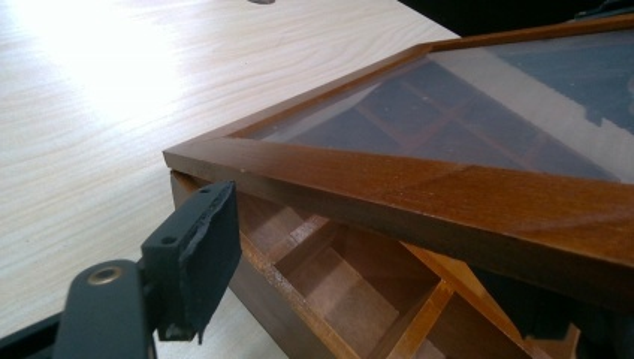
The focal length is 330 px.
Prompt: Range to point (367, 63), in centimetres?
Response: That's 38.5 centimetres.

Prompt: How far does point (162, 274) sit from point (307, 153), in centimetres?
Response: Looks like 5.7 centimetres.

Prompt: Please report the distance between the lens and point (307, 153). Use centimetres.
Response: I'd estimate 10.6 centimetres.

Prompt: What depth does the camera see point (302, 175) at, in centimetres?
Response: Around 9.2 centimetres.

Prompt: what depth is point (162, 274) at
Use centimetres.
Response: It's 6.6 centimetres away.

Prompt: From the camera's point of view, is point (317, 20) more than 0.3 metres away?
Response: yes

